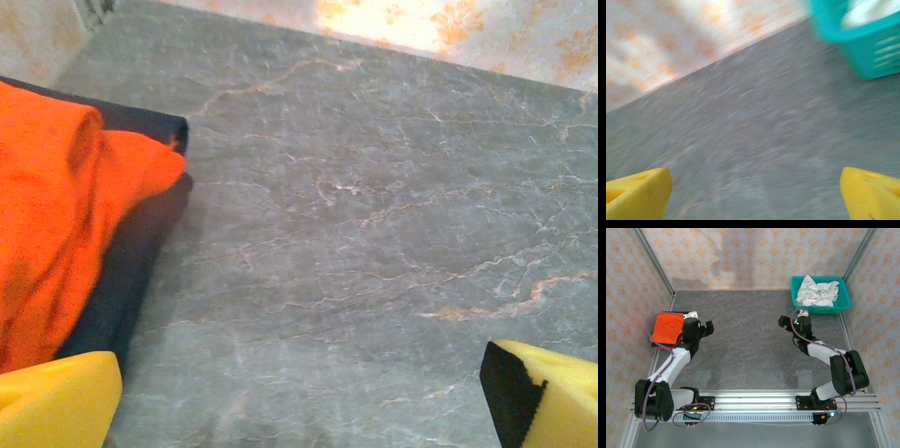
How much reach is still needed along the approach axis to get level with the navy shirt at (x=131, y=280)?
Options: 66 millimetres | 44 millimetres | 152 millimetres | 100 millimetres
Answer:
100 millimetres
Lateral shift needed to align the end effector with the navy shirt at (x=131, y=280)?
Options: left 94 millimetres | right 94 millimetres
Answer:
left 94 millimetres
